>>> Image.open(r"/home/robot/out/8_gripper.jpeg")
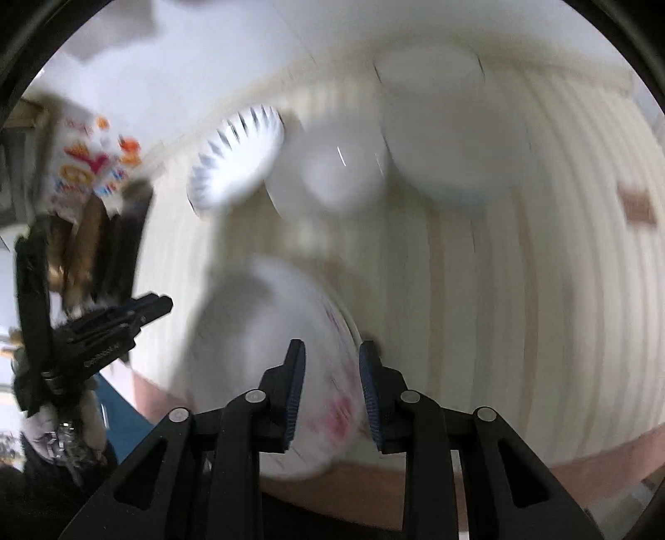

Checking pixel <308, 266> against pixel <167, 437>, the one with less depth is pixel <167, 437>.
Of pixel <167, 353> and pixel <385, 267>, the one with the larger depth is pixel <167, 353>.
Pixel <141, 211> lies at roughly 0.48 m from the camera.
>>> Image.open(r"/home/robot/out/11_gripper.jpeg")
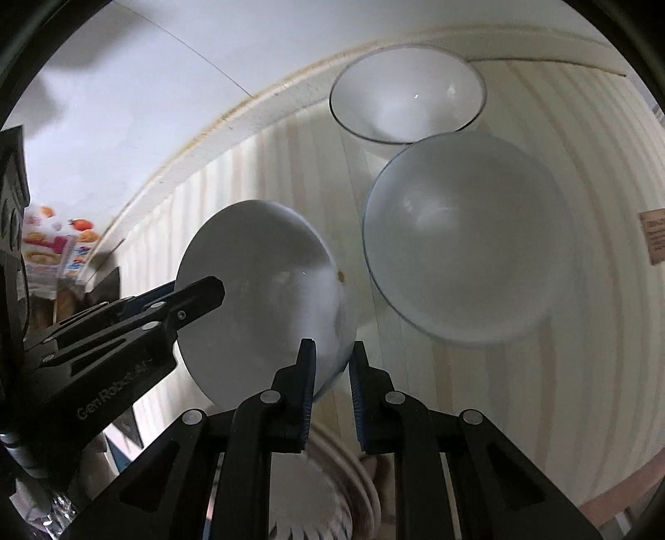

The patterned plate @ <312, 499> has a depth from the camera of 0.18 m.
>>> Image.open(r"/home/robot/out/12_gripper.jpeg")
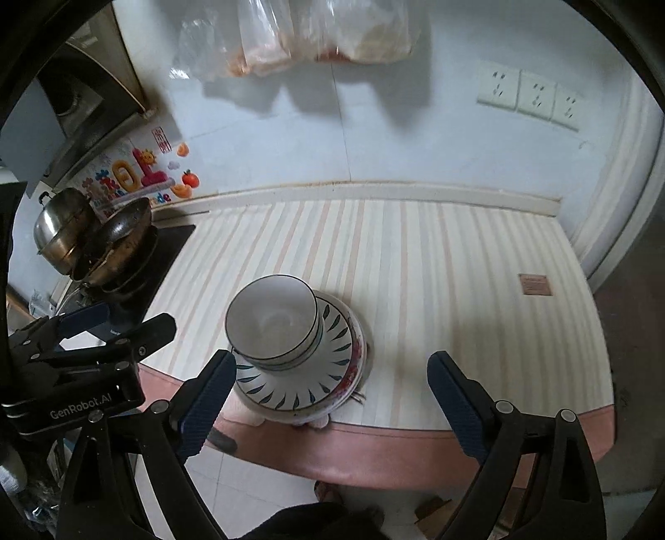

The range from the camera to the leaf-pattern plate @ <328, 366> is 0.34 m.
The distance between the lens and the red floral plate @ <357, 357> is 0.34 m.
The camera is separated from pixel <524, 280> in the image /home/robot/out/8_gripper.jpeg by 0.18 m.
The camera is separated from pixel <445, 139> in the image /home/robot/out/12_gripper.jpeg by 0.42 m.
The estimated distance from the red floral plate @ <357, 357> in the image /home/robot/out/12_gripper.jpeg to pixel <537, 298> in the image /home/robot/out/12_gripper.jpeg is 0.35 m.
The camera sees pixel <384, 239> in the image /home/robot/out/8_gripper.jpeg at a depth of 0.24 m.
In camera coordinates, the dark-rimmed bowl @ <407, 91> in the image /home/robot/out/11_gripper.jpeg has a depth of 0.19 m.
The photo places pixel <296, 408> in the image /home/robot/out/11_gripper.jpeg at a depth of 0.07 m.
